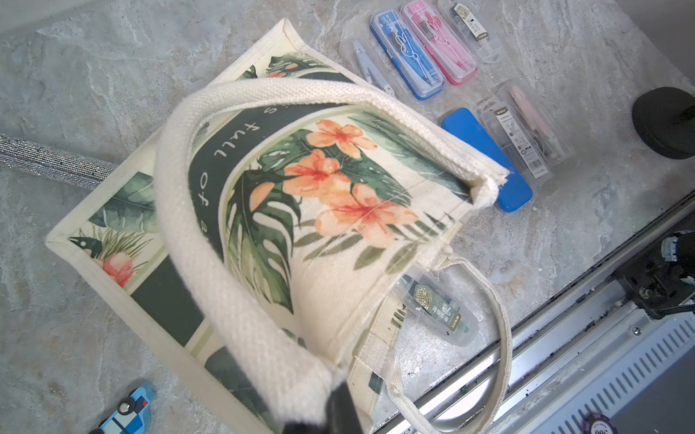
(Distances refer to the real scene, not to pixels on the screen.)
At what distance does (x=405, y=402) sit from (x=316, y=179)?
289 millimetres

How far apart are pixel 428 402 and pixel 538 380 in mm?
146

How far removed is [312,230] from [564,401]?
422mm

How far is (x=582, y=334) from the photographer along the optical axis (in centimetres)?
38.2

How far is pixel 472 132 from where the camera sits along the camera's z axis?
1.395ft

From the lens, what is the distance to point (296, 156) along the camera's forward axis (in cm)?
15.4

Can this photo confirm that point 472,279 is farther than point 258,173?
Yes

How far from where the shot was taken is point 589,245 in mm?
418

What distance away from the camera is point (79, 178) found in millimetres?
304

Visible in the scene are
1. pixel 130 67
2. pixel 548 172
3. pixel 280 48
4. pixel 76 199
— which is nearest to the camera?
pixel 280 48

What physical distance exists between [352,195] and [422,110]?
0.341 m

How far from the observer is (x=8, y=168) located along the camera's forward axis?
1.015 feet

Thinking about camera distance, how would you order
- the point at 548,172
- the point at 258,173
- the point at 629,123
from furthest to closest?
the point at 629,123 → the point at 548,172 → the point at 258,173

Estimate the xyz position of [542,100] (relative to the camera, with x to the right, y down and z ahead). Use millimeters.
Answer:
(315, -178, 471)

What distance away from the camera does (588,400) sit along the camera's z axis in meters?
0.359

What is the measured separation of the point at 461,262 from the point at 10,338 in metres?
0.550

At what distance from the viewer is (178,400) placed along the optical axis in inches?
11.07

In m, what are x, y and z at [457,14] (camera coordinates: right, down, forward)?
(0.183, -0.319, 0.476)

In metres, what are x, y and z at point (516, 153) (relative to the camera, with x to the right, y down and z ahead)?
(0.256, -0.090, 0.436)

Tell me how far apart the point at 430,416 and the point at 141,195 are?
1.224ft

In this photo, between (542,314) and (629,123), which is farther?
(629,123)

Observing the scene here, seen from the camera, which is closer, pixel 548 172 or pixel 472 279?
pixel 472 279

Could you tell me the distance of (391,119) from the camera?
0.575ft
